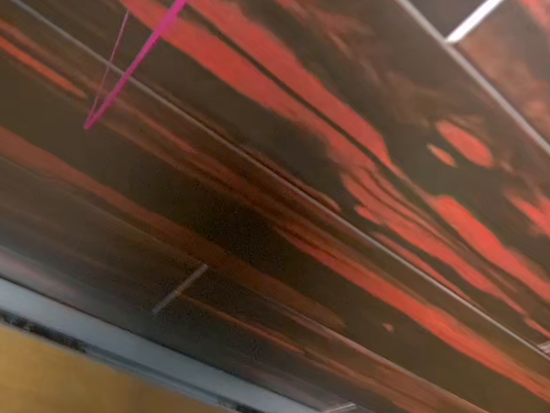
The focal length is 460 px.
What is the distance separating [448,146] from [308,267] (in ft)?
0.445

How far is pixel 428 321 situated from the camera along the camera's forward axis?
32.7cm

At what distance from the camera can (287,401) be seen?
507 mm

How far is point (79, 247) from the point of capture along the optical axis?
36.5 cm

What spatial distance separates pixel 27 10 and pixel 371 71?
14.9 cm

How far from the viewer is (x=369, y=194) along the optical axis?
24.7 centimetres

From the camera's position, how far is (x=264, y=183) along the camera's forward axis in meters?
0.263

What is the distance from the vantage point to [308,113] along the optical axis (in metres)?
0.219

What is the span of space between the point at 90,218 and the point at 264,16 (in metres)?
0.196

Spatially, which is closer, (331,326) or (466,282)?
(466,282)

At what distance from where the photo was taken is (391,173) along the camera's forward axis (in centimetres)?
23.2

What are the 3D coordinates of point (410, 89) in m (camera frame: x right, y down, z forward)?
(0.060, -0.048, 0.195)

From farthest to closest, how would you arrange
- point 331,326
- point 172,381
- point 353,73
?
point 172,381, point 331,326, point 353,73

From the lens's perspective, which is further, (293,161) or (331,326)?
(331,326)

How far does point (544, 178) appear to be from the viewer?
0.682ft

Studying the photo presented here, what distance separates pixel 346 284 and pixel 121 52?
0.188m

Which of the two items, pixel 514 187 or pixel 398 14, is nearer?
pixel 398 14

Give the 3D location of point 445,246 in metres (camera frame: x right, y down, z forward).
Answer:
(0.103, 0.022, 0.261)

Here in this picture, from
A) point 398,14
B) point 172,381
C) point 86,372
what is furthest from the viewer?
point 172,381

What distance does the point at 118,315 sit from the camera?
17.20 inches

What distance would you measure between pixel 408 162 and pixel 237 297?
19.1 centimetres

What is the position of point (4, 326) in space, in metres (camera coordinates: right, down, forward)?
(-0.201, 0.087, 0.406)

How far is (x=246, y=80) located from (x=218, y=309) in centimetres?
21.9
